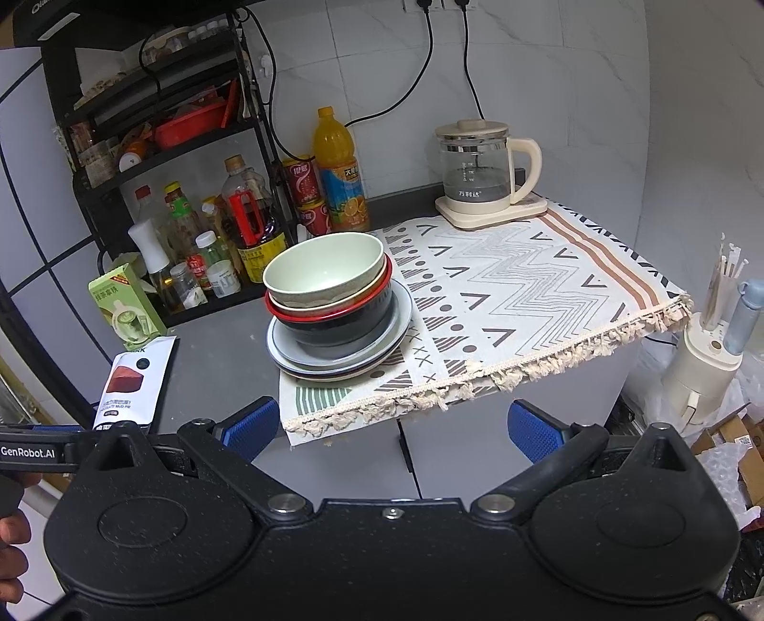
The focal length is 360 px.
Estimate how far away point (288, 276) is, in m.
0.466
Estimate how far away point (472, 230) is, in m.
0.683
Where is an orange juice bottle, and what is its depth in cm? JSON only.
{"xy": [333, 145], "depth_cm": 62.3}
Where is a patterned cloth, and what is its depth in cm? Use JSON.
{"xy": [521, 300], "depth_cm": 50.2}
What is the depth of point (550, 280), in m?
0.524
